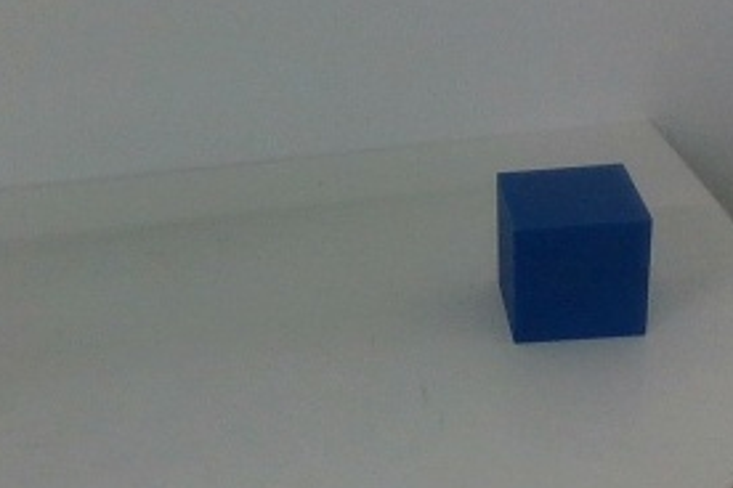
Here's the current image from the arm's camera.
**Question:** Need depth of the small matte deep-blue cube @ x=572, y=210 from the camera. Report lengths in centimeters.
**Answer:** approx. 44.8 centimeters

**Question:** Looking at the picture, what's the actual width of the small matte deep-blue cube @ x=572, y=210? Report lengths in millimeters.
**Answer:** approx. 55 millimeters

